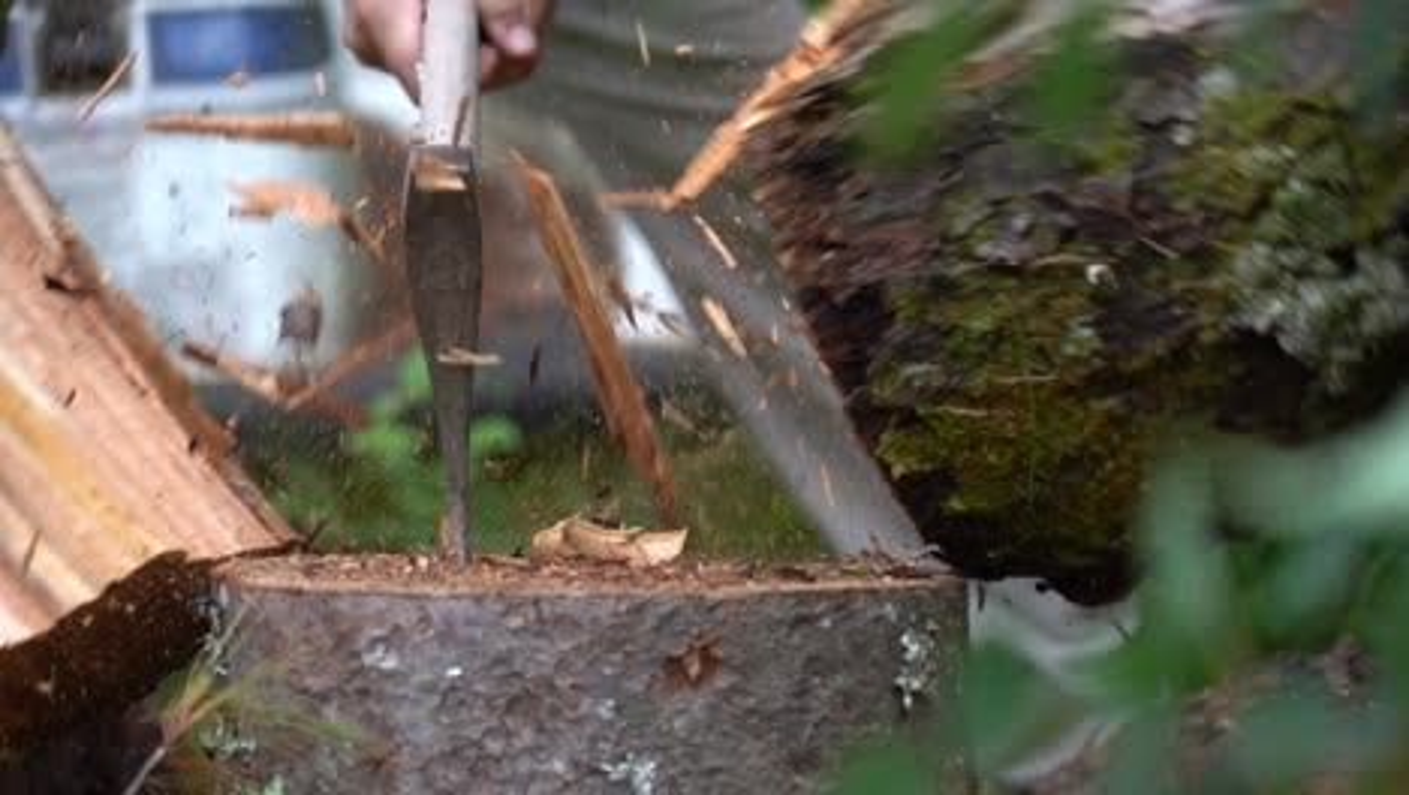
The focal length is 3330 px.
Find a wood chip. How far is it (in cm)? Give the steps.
Position in the image: (600, 338)
Opposite edges: (519, 155), (672, 522)
Size in the image = √((672 - 519)² + (522 - 155)²) = 398 px
Real size ≈ 18.0 cm
Depth = focal length × real size / size in the image = 3330 × 18.0 / 398 = 150.6 cm
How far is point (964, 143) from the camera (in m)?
1.182
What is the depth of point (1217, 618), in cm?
75.1
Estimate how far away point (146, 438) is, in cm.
132.3
